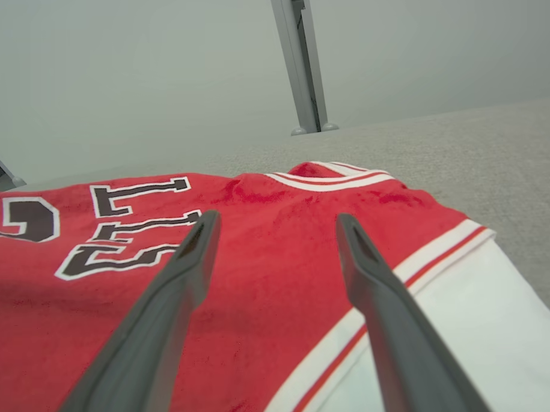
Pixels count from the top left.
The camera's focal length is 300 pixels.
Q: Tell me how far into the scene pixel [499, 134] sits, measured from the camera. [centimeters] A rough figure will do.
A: 26 centimeters
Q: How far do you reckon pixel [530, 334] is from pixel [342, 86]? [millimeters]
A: 557 millimeters
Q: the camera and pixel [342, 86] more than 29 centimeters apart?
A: yes
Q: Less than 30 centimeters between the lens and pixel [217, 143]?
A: no
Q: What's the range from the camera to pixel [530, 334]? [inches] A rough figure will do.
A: 5 inches
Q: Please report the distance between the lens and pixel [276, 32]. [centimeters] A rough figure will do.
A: 56 centimeters
